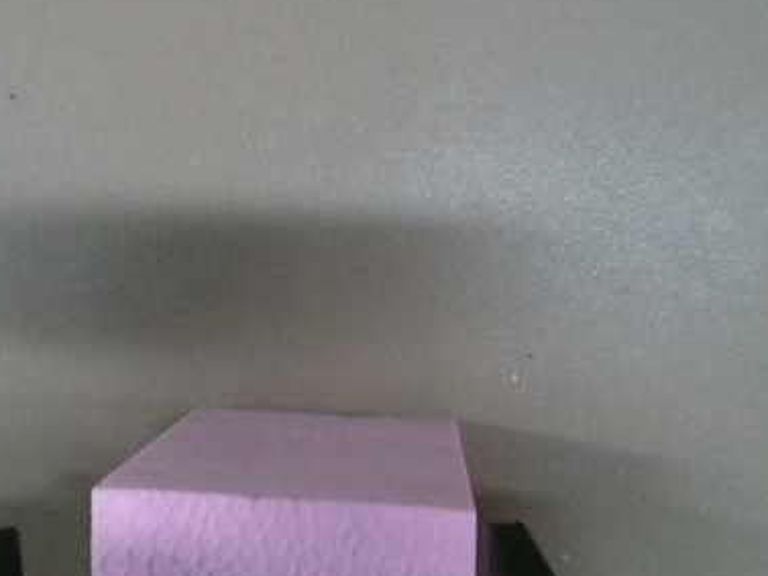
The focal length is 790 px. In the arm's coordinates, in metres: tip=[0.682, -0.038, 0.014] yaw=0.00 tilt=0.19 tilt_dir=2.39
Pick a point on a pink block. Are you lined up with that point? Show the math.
Pink block: at (286, 560)
Spot straight below the gripper: (256, 536)
Gap right in the picture ≈ 0.014 m
Gap up in the picture ≈ 0.011 m, ignoring height (the point only appears below the landing spot because of the viewpoint)
Picture right, in the arm's axes = (cos(yaw), sin(yaw)) = (cos(0.00), sin(0.00)) = (1.000, 0.000)
Picture up, in the arm's axes = (-sin(yaw), cos(yaw)) = (0.000, 1.000)
Move = gap right * picture right + gap up * picture up = 0.014 * (1.000, 0.000) + 0.011 * (0.000, 1.000) = (0.014, 0.011) m
Target = tip + move = (0.682, -0.038) + (0.014, 0.011) = (0.696, -0.027) m
Length of the move = sqrt(0.014^2 + 0.011^2) = 0.018 m
Lined up (within 0.02 m)? 0.018 < 0.02, so yes
